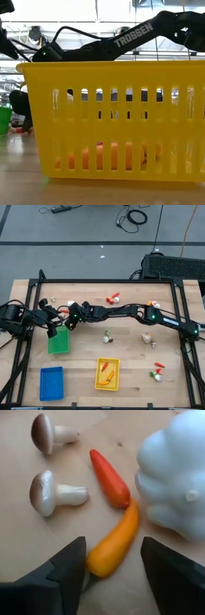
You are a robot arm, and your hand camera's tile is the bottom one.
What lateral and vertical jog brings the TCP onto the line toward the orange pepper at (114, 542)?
left by 0.3 centimeters / up by 1.3 centimeters
